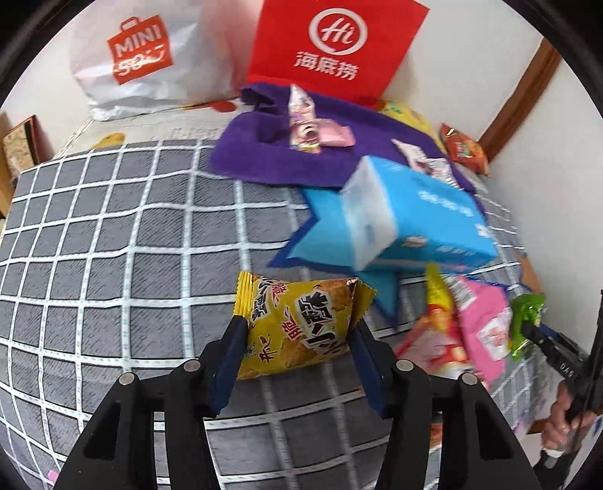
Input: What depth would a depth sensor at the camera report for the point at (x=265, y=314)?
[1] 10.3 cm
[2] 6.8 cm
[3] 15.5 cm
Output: [1]
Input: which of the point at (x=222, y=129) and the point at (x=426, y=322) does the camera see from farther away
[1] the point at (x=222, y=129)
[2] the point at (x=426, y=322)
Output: [1]
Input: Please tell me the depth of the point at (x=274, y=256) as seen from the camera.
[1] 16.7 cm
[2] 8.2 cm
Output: [1]
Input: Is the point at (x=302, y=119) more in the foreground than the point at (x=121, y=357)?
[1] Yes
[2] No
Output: [2]
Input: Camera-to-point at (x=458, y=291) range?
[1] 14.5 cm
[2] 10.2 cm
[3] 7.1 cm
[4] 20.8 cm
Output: [1]
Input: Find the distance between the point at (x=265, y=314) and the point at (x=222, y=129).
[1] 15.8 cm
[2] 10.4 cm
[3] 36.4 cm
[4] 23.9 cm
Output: [4]
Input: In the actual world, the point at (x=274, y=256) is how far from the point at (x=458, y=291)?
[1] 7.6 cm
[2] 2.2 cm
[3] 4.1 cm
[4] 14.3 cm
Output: [4]
